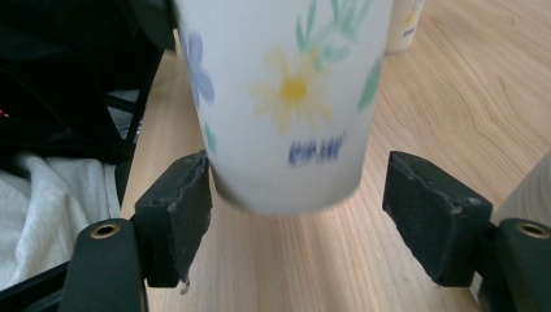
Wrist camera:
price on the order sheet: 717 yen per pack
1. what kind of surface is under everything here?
a light wood-grain tabletop
2. From this vantage point, how far off is the spot at (398, 82)?
roughly 27.1cm
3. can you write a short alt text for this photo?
a white flower-patterned cup between two black gripper fingers above a wooden table.
4. depth of the spot at (161, 202)
roughly 6.5cm
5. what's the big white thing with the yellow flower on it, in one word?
cup
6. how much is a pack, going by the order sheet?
717 yen
